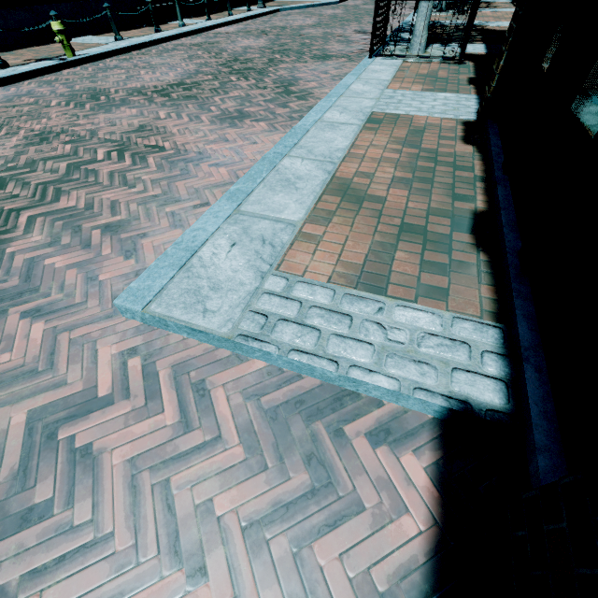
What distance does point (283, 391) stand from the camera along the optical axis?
1.70m

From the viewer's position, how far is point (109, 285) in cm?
231

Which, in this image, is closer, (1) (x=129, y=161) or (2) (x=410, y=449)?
(2) (x=410, y=449)

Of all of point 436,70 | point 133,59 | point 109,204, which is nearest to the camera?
point 109,204

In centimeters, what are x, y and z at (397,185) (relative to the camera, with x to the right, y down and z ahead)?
(100, -115, 302)

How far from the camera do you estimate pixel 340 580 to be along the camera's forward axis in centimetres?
117

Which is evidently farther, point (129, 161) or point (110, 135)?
point (110, 135)

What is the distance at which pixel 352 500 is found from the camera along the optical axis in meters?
1.35

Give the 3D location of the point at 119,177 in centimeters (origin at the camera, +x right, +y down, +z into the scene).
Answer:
(-212, -143, 353)

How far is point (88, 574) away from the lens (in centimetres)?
120

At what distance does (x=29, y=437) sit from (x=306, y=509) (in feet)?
4.86

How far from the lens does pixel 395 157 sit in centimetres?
345

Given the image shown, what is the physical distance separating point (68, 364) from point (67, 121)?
5112 millimetres

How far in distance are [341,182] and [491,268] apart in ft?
5.40

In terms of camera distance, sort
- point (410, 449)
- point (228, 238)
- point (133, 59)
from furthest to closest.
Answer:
point (133, 59)
point (228, 238)
point (410, 449)

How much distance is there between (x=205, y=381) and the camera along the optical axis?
1.75 m

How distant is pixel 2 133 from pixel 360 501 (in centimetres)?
682

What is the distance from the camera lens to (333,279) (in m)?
2.13

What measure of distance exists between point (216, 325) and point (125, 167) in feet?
10.1

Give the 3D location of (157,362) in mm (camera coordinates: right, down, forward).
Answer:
(-875, 390, 1848)

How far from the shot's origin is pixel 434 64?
6.61 meters

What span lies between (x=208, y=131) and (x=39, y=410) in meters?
4.23

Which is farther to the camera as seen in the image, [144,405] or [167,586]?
[144,405]
